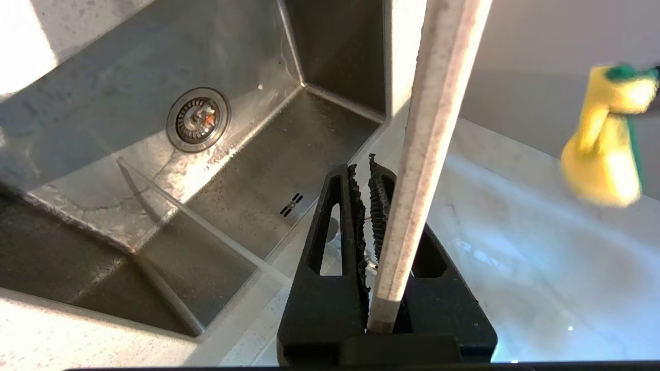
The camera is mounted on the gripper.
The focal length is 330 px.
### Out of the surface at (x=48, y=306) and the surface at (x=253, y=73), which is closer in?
surface at (x=48, y=306)

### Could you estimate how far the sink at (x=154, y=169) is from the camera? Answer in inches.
21.0

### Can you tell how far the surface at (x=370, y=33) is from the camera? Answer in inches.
20.4

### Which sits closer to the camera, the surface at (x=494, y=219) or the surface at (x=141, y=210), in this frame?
surface at (x=141, y=210)

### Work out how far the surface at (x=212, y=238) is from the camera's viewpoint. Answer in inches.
22.5

